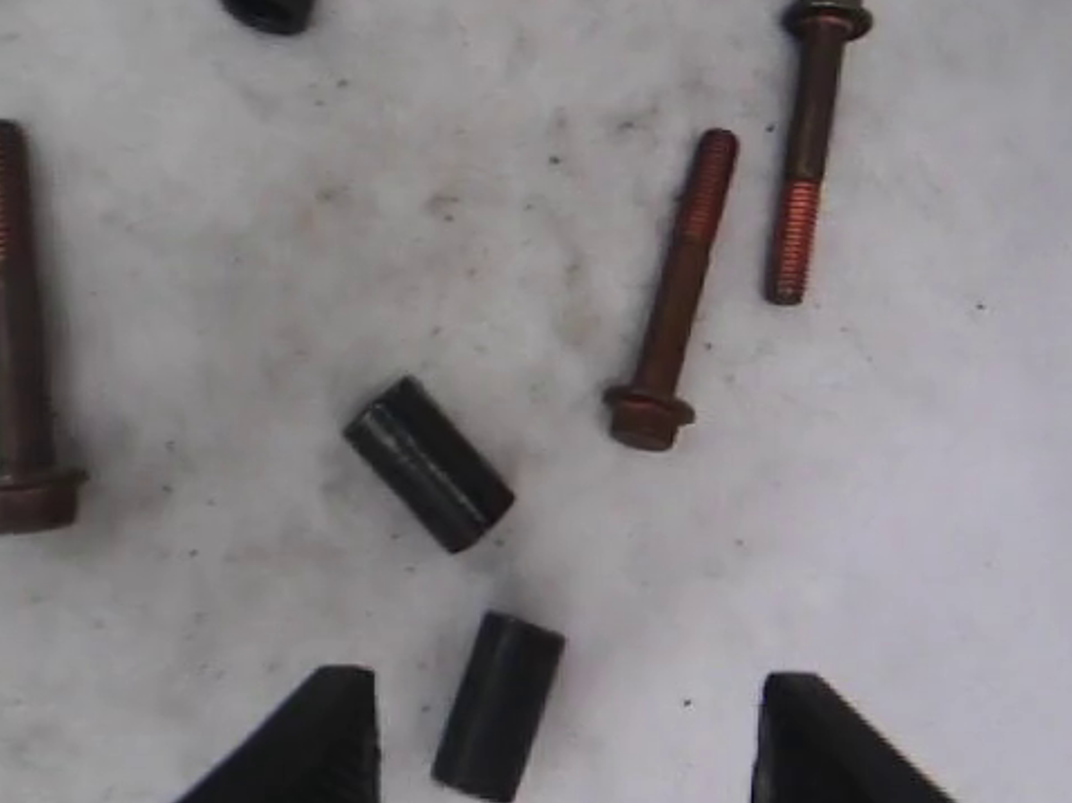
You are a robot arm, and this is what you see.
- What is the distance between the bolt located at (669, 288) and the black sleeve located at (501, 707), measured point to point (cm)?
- 9.5 cm
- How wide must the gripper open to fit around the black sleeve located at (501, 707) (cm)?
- 1.7 cm
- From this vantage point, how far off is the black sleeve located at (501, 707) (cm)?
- 21.4 cm
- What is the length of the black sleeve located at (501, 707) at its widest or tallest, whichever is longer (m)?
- 0.034 m
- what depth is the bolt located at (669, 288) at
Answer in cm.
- 23.9 cm
